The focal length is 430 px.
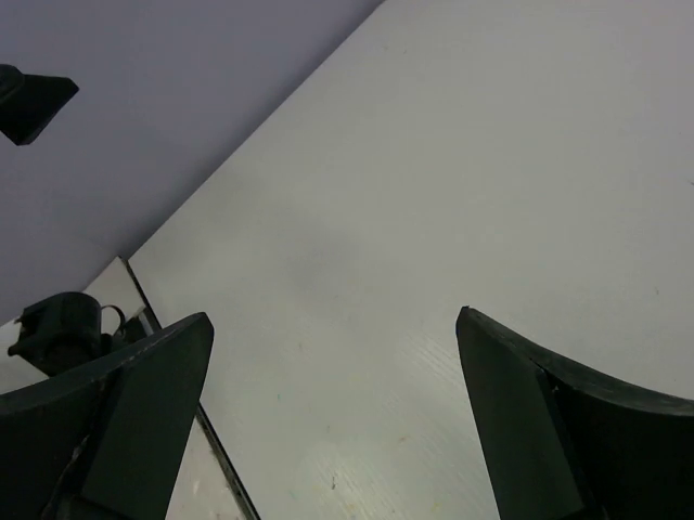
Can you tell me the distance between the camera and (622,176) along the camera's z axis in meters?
0.382

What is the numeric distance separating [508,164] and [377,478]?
0.333 metres

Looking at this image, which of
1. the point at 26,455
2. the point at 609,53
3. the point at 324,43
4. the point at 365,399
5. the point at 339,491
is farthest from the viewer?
the point at 324,43

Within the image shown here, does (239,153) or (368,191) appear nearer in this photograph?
(368,191)

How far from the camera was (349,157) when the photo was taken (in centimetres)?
59.8

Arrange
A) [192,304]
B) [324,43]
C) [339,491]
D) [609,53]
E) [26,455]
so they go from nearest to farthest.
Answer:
[26,455]
[339,491]
[609,53]
[192,304]
[324,43]

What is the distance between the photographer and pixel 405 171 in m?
0.526

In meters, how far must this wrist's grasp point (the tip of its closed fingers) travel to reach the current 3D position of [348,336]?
0.282

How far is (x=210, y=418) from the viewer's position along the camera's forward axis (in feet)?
1.480

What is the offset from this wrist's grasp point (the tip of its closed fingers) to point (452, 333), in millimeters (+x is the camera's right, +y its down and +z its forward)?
(96, 42, 226)

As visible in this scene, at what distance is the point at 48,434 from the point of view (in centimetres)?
6.9

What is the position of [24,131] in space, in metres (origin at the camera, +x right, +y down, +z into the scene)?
(-0.257, -0.104, 0.336)

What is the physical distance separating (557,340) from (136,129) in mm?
695

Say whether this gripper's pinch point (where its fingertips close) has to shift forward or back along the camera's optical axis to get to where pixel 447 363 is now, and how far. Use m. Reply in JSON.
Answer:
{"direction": "forward", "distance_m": 0.214}

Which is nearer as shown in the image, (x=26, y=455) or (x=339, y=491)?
(x=26, y=455)

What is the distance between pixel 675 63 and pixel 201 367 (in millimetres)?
528

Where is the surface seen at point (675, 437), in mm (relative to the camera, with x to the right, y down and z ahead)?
(38, 20, 50)

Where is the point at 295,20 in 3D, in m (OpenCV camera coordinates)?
(-0.097, -0.438, 0.765)

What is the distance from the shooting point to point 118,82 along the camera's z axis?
2.168 feet

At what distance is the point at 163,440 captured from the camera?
0.109 m

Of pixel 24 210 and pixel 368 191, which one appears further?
pixel 24 210

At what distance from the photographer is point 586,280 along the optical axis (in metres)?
0.346

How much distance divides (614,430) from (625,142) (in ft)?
1.408

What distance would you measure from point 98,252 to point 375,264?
56.4 cm

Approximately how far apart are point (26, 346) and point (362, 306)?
13.89 inches

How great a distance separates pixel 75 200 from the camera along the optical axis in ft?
2.306

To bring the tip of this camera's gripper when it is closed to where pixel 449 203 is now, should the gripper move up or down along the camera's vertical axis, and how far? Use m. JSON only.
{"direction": "up", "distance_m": 0.084}
